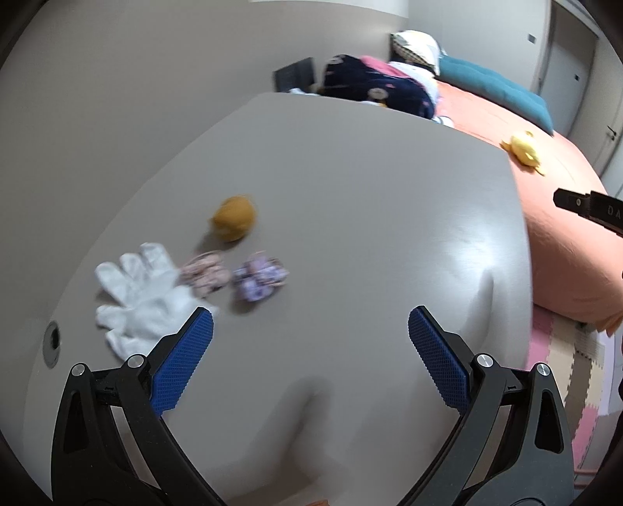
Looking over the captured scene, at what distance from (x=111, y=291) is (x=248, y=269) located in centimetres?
15.2

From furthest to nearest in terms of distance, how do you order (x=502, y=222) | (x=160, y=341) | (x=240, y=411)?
1. (x=502, y=222)
2. (x=240, y=411)
3. (x=160, y=341)

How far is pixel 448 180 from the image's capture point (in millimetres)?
251

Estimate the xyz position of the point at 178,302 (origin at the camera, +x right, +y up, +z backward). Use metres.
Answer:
(-0.108, -0.043, -0.169)

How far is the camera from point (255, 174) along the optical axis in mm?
266

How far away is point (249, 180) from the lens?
0.262m

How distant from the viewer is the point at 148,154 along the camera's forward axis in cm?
27.0

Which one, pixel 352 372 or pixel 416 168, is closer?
pixel 352 372

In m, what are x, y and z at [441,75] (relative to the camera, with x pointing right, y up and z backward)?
(0.938, 1.264, -1.229)

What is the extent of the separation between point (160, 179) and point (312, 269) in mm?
261

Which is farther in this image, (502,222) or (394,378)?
(502,222)

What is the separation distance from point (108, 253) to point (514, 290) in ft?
1.469

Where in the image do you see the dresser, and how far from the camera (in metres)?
(351,214), 0.225 metres

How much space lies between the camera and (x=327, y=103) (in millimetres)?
377

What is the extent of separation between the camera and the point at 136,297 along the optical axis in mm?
179

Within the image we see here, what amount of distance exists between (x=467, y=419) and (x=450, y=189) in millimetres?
259

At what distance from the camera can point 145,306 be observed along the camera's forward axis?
0.162 m

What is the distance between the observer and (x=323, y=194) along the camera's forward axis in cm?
24.1
